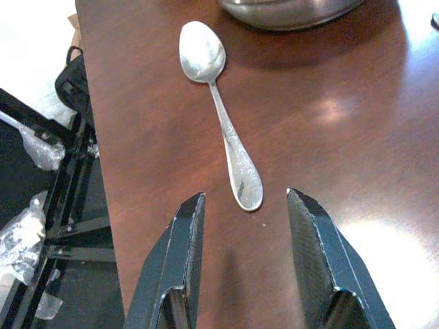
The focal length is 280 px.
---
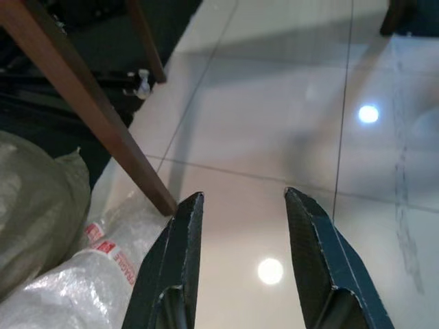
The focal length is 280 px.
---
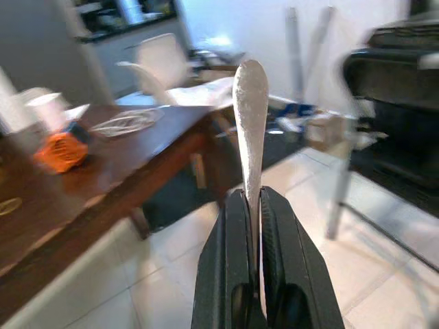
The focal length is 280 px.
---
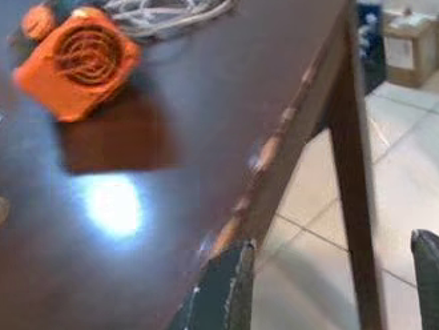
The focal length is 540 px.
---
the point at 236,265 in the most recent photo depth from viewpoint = 3.8 in
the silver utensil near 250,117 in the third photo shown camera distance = 4.3 in
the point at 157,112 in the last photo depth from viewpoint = 16.7 in
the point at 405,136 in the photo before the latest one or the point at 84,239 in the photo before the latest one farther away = the point at 405,136 in the photo before the latest one
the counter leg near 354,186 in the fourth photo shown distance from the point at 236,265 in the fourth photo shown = 25.9 in
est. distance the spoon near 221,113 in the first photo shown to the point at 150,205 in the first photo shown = 3.1 in
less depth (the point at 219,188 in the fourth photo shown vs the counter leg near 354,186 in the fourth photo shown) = the point at 219,188 in the fourth photo shown
